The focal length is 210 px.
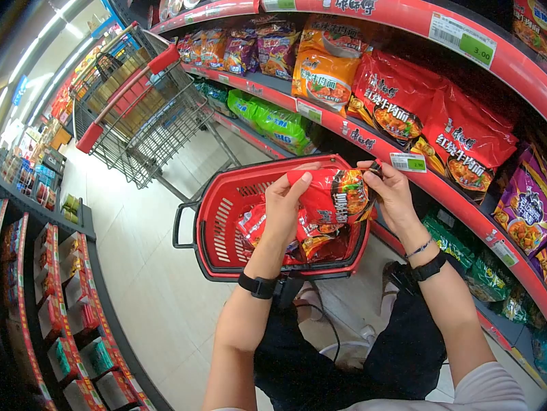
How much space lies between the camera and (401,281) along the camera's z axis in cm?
29.4

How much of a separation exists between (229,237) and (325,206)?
44.1 centimetres

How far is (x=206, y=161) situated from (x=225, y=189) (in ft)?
1.95

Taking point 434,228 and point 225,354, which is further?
point 434,228

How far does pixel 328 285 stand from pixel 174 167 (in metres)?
1.04

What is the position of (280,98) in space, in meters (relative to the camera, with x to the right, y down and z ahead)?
(0.014, -0.301, 0.538)

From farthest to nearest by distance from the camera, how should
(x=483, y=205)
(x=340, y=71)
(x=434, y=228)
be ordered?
(x=434, y=228), (x=340, y=71), (x=483, y=205)

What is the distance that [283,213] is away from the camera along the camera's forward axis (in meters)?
0.31

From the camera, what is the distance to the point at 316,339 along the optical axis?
2.243ft

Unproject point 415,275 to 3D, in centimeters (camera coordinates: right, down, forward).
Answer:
(23.0, 11.7, 27.5)

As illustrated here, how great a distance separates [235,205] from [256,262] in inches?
17.19

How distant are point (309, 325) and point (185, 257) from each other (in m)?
0.65

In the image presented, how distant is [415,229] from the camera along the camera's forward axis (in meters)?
0.27

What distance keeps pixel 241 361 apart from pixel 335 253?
1.411 feet

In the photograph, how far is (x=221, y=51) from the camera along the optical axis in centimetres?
62.2

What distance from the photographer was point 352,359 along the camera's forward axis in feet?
1.47

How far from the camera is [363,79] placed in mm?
342

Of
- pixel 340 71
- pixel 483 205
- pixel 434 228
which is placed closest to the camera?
pixel 483 205

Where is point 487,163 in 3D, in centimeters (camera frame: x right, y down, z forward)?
(35.4, -7.2, 20.7)

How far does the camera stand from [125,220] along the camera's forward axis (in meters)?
1.17

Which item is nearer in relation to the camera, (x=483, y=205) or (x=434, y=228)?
(x=483, y=205)

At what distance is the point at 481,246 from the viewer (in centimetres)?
33.3

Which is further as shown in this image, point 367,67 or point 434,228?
point 434,228
